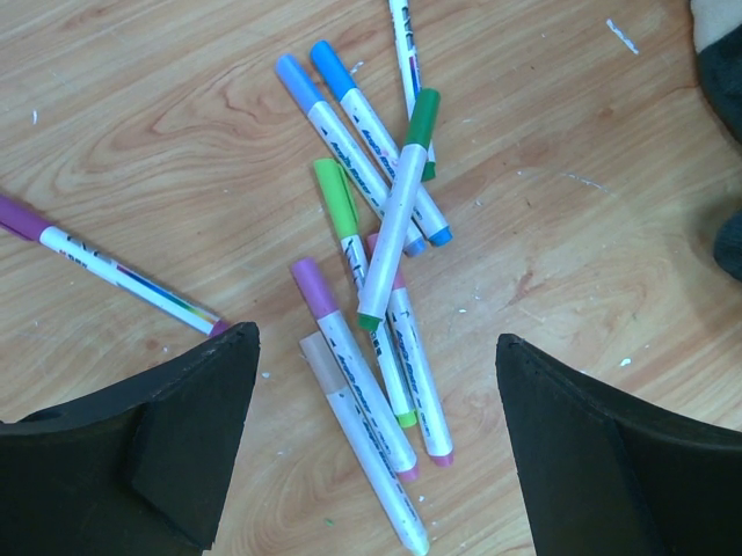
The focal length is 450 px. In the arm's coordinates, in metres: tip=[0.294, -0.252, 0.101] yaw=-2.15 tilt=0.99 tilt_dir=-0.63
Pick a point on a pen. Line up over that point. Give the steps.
Pen: pixel (19, 220)
Where the gripper would land: (364, 336)
Gap right in the image ≈ -0.168 m
Gap up in the image ≈ 0.050 m
Image right, in the arm's axes = (cos(yaw), sin(yaw)) = (cos(-2.15), sin(-2.15)) = (-0.547, -0.837)
Image up, in the arm's axes = (-sin(yaw), cos(yaw)) = (0.837, -0.547)
Move = gap right × image right + gap up × image up = -0.168 × (-0.547, -0.837) + 0.050 × (0.837, -0.547) = (0.134, 0.113) m
Target = tip + move = (0.294, -0.252) + (0.134, 0.113) = (0.428, -0.139) m
Distance to move = √(0.134² + 0.113²) = 0.175 m
Lined up already (within 0.02 m)? 0.175 ≥ 0.02, so no
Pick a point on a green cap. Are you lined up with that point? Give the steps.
Green cap: pixel (331, 174)
Where the gripper would land: (364, 336)
Gap right in the image ≈ -0.020 m
Gap up in the image ≈ 0.080 m
Image right, in the arm's axes = (cos(yaw), sin(yaw)) = (cos(-2.15), sin(-2.15)) = (-0.547, -0.837)
Image up, in the arm's axes = (-sin(yaw), cos(yaw)) = (0.837, -0.547)
Move = gap right × image right + gap up × image up = -0.020 × (-0.547, -0.837) + 0.080 × (0.837, -0.547) = (0.078, -0.027) m
Target = tip + move = (0.294, -0.252) + (0.078, -0.027) = (0.372, -0.279) m
Distance to move = √(0.078² + (-0.027)²) = 0.083 m
Lined up (within 0.02 m)? 0.083 ≥ 0.02, so no
